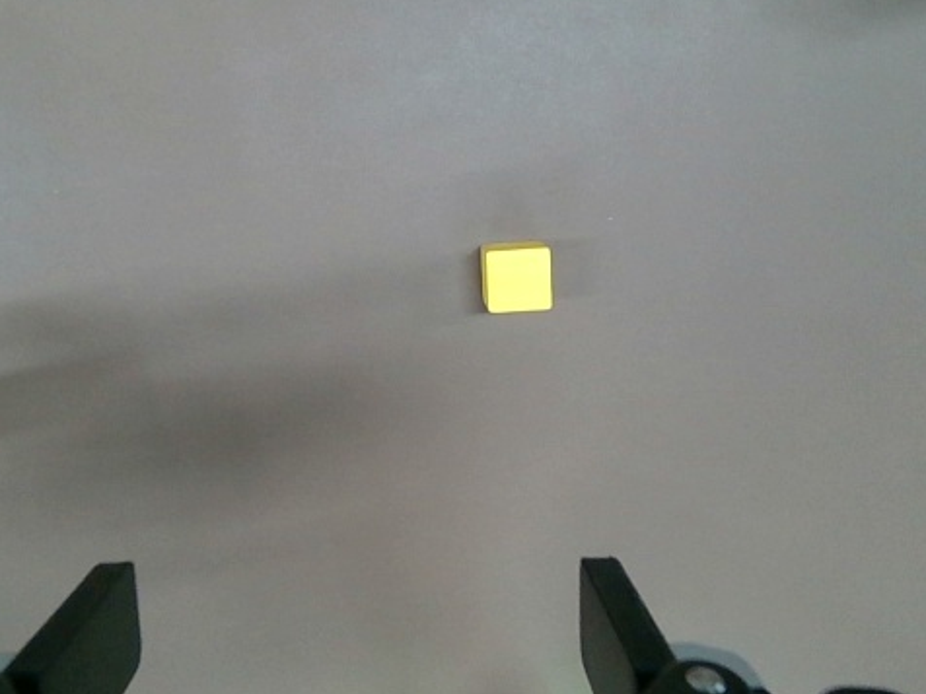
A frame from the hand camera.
> I need the approach-axis distance from the fingertips to the yellow block. Report lengths in m. A rough figure will do.
Around 0.43 m forward.
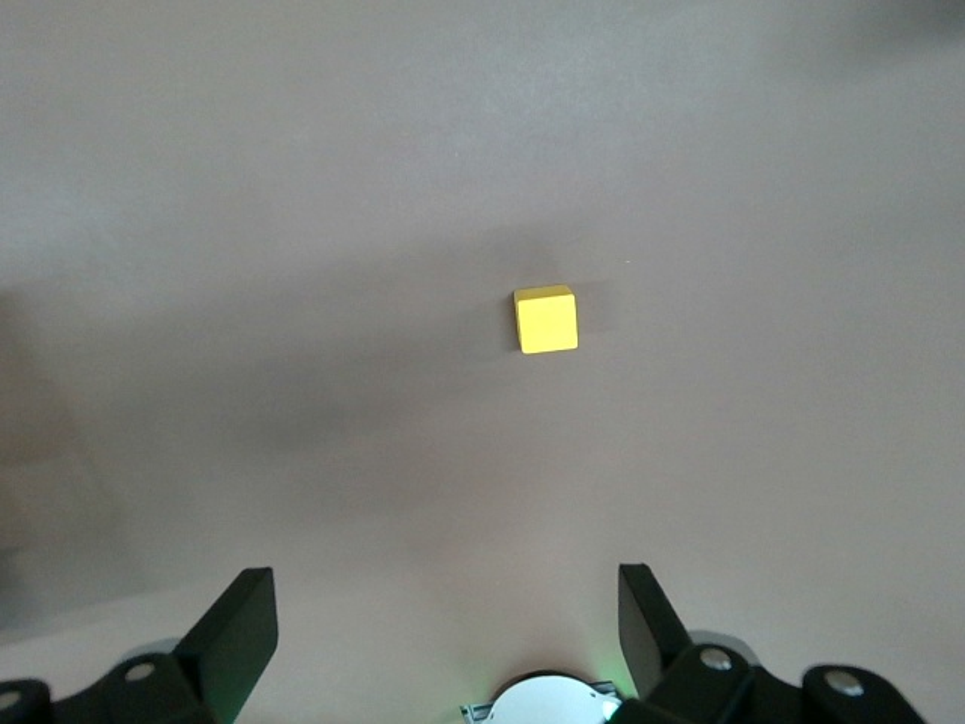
> I need the approach-axis distance from the fingertips to the yellow block. Report lengths in m. A rough figure will do.
Around 0.35 m forward.
